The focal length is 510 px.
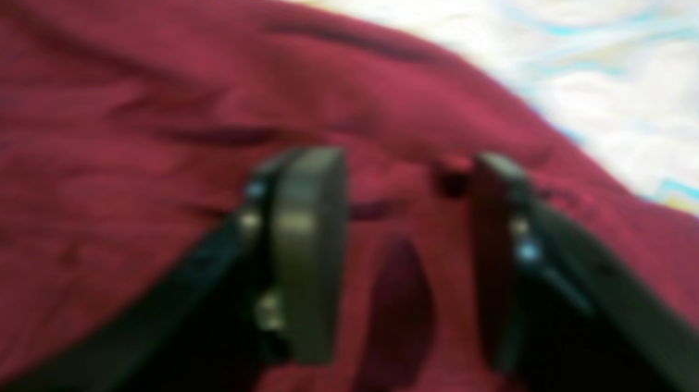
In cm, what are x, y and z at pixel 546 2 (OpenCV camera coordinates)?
(8.8, -8.6, 22.2)

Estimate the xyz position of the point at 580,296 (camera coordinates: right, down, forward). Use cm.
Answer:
(3.5, 1.5, 7.2)

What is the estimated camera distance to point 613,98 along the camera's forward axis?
20.1cm

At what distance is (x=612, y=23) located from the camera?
212 mm

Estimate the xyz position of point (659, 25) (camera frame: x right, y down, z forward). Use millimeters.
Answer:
(133, -73, 208)

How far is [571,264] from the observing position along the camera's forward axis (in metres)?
0.077

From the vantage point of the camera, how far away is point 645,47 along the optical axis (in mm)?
205

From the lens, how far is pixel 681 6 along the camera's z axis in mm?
208

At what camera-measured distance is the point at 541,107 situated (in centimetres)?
20.6

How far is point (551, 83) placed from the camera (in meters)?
0.209

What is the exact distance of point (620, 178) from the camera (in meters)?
0.190

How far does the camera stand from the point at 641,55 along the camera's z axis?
0.671 ft
